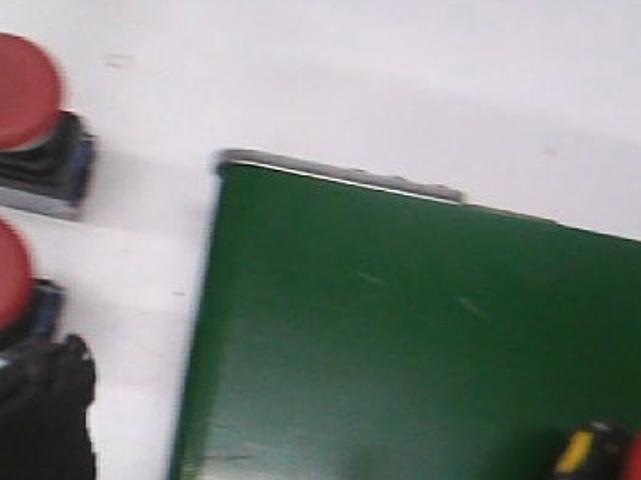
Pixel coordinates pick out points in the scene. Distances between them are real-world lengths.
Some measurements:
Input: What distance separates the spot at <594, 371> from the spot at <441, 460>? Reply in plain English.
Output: My estimate is 2.2 inches.
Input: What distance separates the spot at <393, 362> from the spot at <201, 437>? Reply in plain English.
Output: Straight line: 2.3 inches.
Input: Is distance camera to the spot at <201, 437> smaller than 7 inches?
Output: No.
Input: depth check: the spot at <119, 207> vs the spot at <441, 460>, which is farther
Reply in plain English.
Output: That would be the spot at <119, 207>.
